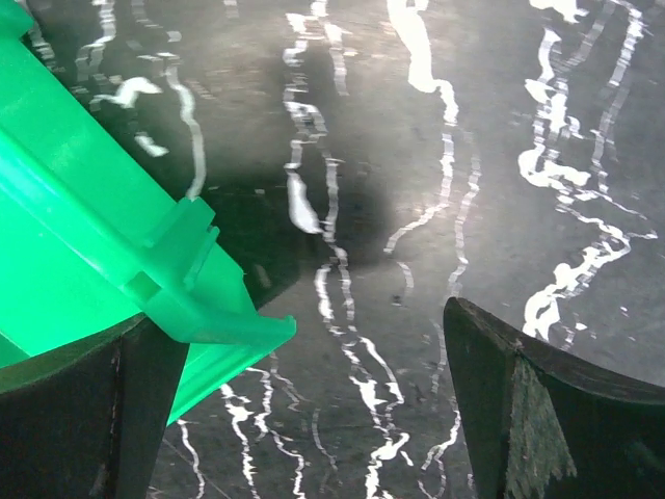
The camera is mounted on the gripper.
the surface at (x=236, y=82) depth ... 17.1 centimeters
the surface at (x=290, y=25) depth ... 16.6 centimeters
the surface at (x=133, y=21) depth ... 16.2 centimeters
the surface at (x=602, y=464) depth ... 6.2 centimeters
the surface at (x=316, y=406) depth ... 22.5 centimeters
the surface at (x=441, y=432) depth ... 23.5 centimeters
